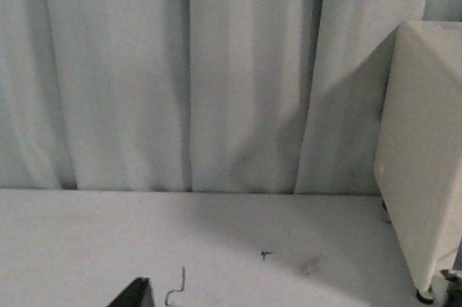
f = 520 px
Question: How far must I push the gripper forward so the fingertips line up with the oven at (435, 142) in mm? Digits only.
Answer: 277

Question: Is the oven at (435, 142) right of the gripper or left of it?
Answer: right

